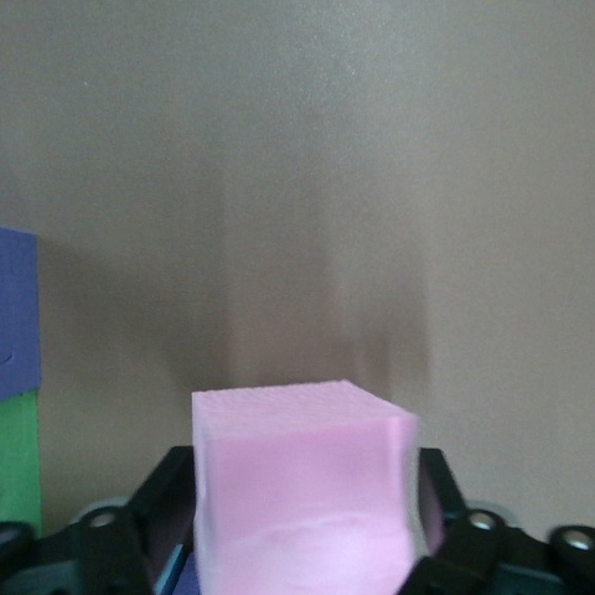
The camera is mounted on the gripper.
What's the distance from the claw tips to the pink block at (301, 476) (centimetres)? About 2.2cm
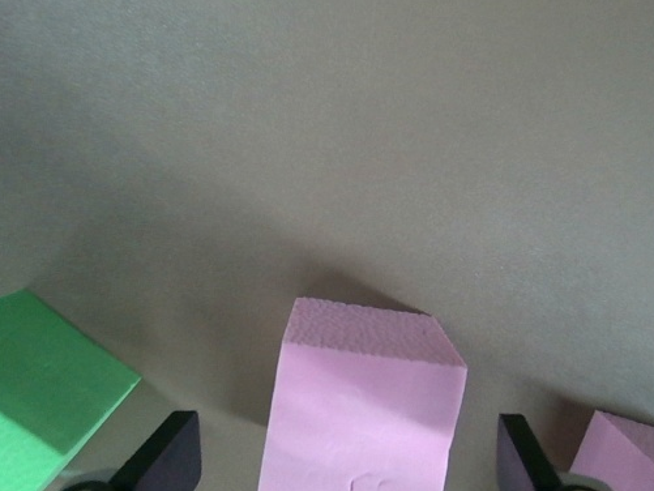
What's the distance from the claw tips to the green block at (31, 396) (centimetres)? About 10.4cm
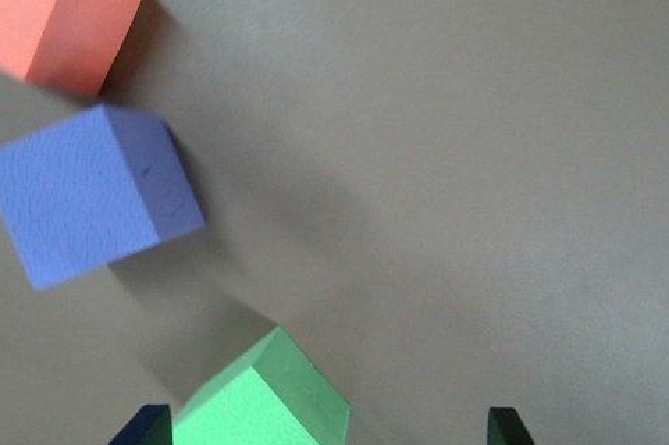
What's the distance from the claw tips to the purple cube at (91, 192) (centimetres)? About 14.2cm
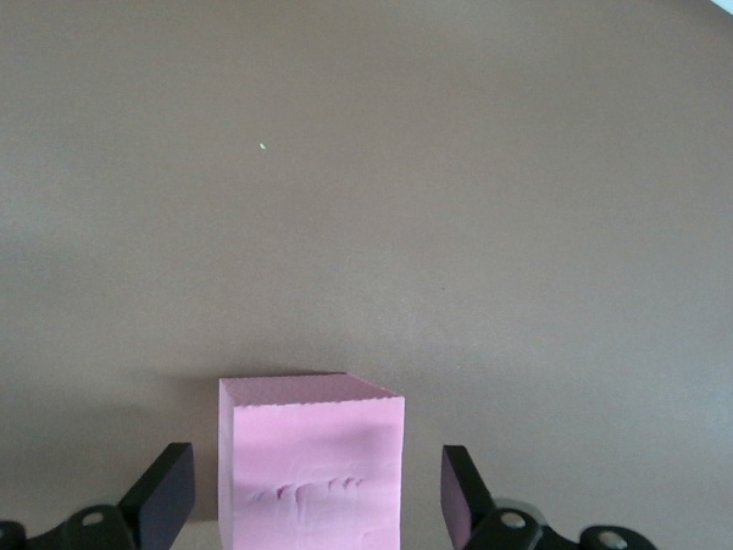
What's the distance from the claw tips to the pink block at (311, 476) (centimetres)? About 0.6cm
